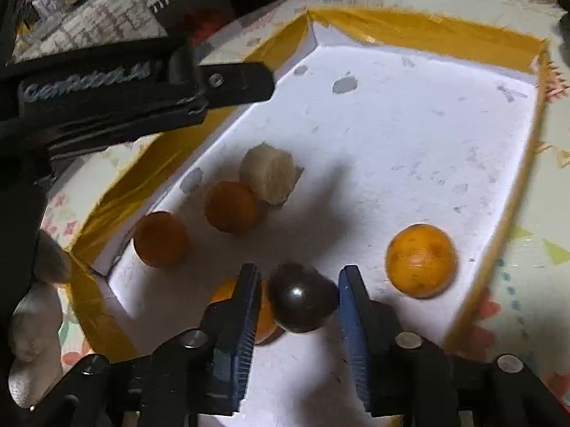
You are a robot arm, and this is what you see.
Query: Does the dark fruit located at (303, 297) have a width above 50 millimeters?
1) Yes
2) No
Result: 2
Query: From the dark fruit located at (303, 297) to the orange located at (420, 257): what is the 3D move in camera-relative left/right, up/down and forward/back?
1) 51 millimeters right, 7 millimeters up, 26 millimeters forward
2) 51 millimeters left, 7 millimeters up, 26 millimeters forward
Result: 1
